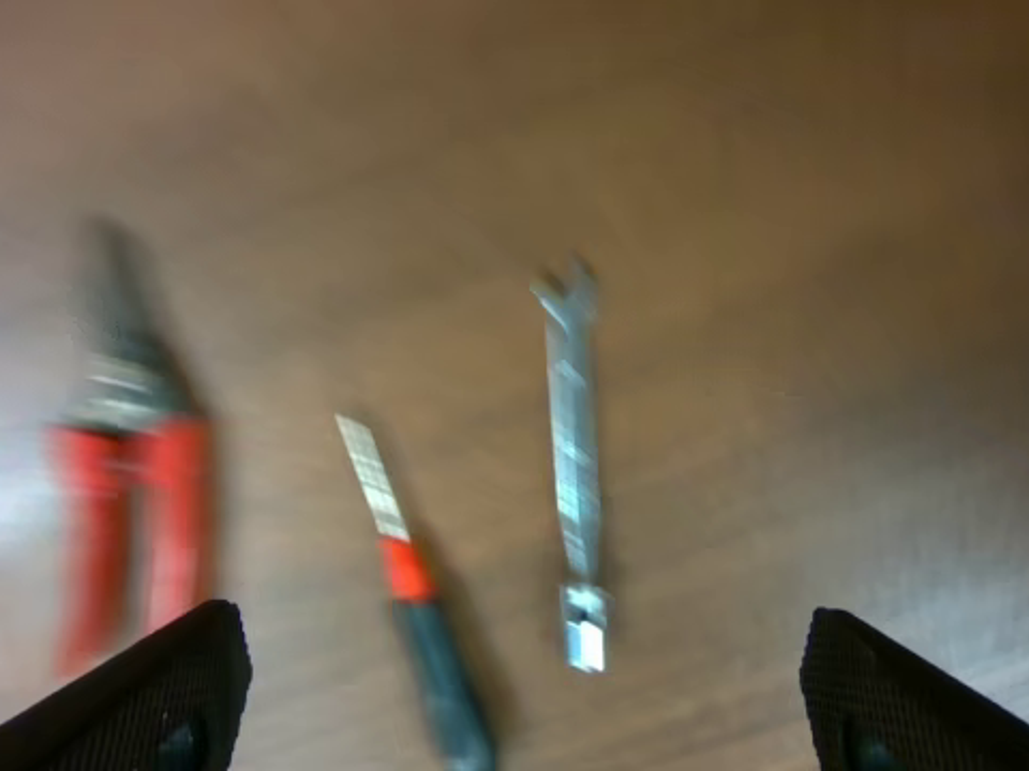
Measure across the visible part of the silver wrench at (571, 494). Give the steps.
Actual size ≈ 14.8 cm
Opposite edges: (564, 275), (577, 669)
Size in pixels = √((577 - 564)² + (669 - 275)²) = 394 px
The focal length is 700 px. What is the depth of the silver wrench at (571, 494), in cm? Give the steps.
Distance = focal length · actual size / size in pixels = 700 · 14.8 / 394 = 26.3 cm
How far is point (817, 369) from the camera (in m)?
0.265
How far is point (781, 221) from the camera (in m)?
0.264
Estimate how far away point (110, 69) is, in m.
0.265
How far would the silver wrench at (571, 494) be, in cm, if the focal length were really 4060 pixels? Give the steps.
Distance = focal length · actual size / size in pixels = 4060 · 14.8 / 394 = 152.5 cm
